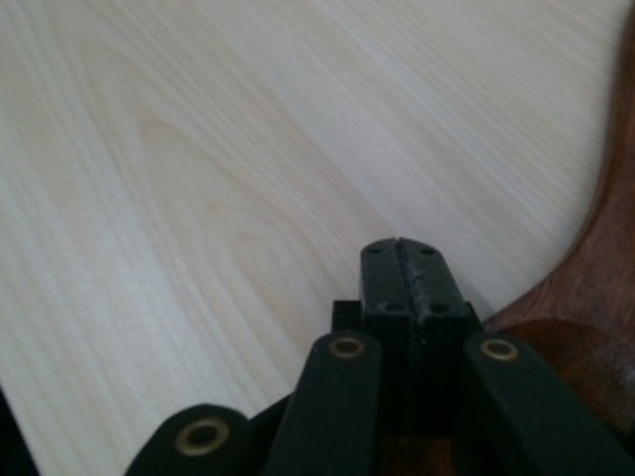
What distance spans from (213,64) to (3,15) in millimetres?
85

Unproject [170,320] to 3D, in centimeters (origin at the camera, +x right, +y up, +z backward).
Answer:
(-4.0, -2.2, -12.5)

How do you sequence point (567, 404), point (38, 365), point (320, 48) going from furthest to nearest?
point (320, 48) > point (38, 365) > point (567, 404)

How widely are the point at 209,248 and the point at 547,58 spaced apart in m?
0.121

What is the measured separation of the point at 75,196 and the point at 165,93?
4.3 centimetres

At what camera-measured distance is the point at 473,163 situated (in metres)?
0.129

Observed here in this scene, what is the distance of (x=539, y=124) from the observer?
0.131m

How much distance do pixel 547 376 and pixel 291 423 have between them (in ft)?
0.118

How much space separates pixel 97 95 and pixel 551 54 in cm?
14.9

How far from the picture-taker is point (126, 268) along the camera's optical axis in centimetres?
13.2

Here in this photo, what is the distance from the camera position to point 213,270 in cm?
12.8

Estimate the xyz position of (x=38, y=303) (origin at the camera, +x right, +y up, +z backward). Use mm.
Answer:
(-78, -19, -132)

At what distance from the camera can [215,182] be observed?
13.8 cm

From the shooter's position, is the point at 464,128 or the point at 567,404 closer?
the point at 567,404

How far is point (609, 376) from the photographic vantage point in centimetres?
8.2

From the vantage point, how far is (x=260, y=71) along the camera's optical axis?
14.9 centimetres

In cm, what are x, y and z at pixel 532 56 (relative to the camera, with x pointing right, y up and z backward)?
(6.9, 5.8, -13.8)

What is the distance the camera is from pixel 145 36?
0.160m

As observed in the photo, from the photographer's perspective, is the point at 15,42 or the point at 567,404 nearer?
the point at 567,404

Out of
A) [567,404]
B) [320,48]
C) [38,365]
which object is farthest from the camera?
[320,48]

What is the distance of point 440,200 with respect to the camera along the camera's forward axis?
12.7cm

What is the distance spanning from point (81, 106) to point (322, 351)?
0.130 meters

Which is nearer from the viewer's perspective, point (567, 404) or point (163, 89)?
point (567, 404)
